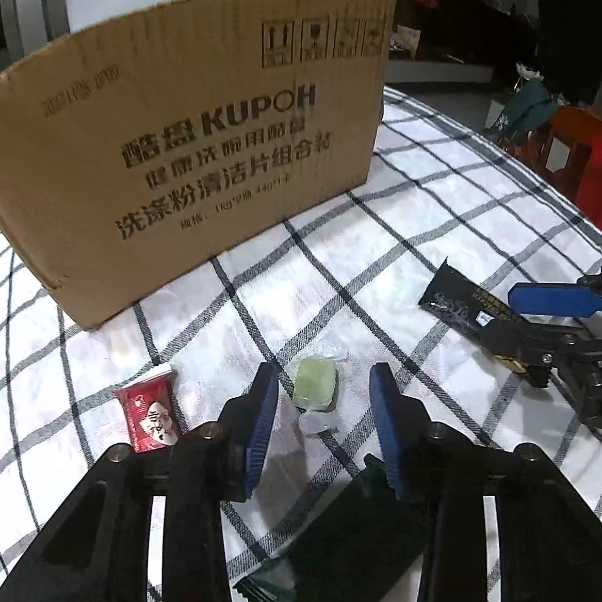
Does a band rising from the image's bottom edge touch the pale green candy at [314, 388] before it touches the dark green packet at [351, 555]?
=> no
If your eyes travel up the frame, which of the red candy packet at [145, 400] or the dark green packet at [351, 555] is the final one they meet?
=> the red candy packet
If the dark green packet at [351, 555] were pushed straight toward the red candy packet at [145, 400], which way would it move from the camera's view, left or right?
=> left
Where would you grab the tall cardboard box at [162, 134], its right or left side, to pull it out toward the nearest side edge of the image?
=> left
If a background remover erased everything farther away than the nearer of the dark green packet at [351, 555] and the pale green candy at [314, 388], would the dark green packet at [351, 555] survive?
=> yes
